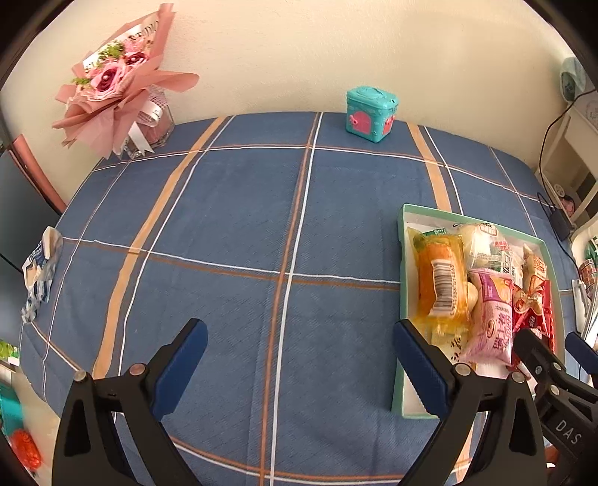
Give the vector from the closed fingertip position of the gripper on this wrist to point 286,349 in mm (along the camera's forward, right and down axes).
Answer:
(79, -11, 54)

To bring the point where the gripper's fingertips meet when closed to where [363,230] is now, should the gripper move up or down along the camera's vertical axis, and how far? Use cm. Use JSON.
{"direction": "up", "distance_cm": 6.7}

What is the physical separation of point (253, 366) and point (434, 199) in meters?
0.323

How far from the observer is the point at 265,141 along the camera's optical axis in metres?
0.376

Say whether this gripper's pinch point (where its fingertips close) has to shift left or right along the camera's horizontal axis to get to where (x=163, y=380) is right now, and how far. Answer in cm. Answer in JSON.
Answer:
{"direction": "left", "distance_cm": 4.6}

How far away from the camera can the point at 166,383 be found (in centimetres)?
6.2

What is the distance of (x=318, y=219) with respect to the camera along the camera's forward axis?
0.928ft

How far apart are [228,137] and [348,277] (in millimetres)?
360

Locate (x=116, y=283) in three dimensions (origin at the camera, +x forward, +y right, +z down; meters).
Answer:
(0.251, -0.261, 0.038)

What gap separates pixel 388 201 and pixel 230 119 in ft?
1.319

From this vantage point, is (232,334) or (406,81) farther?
(406,81)

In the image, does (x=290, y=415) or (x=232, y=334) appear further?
(x=232, y=334)

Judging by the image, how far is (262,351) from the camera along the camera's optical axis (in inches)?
8.24

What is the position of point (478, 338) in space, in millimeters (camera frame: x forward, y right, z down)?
(152, 165, 75)

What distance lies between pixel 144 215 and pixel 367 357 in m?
0.376

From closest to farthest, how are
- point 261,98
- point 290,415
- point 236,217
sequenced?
point 290,415
point 236,217
point 261,98

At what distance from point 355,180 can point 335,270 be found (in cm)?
14.5

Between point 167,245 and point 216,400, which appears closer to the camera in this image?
point 216,400

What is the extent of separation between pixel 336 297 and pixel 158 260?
231 millimetres

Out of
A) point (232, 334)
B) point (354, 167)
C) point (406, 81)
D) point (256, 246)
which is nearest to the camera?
point (232, 334)

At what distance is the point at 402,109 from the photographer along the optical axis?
16.27 inches

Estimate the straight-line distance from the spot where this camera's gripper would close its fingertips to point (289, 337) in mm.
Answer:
96

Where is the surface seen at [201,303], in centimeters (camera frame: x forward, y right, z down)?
(23.7, -10.8, 5.2)

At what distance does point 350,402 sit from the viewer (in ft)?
0.585

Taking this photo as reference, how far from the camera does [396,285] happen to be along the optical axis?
0.235 metres

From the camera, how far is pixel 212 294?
0.793ft

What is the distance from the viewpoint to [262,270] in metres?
0.254
